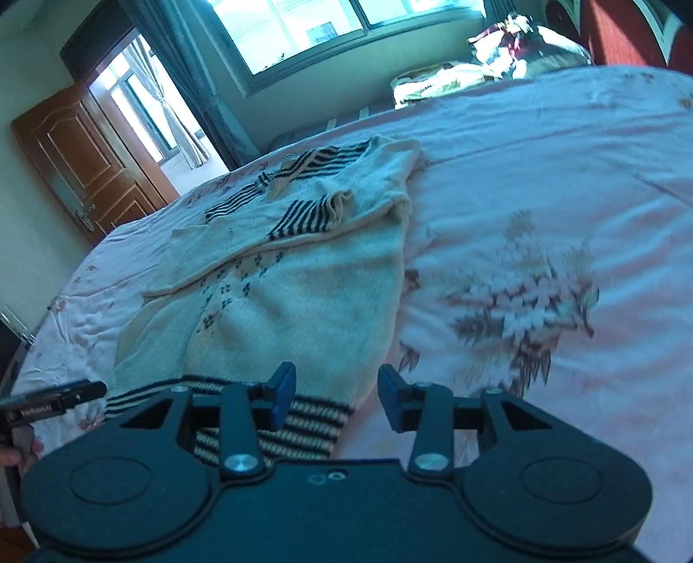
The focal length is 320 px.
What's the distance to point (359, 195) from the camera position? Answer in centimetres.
35 centimetres
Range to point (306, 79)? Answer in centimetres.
168 centimetres
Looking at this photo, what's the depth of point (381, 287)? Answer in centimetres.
26 centimetres
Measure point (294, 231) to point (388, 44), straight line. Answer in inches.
73 inches
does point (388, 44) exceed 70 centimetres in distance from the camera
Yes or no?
yes
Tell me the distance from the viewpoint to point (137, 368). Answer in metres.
0.34 metres
